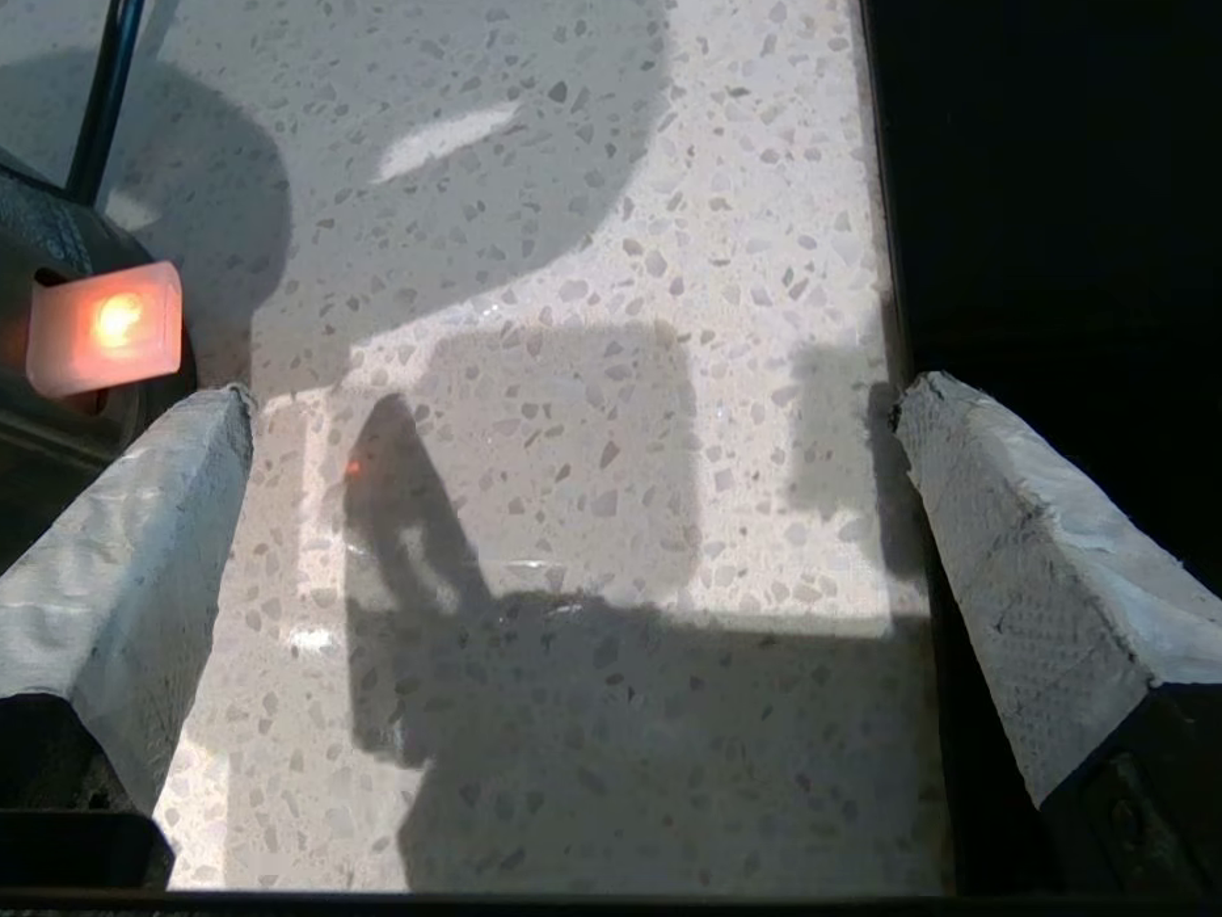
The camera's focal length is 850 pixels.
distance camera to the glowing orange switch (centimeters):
13
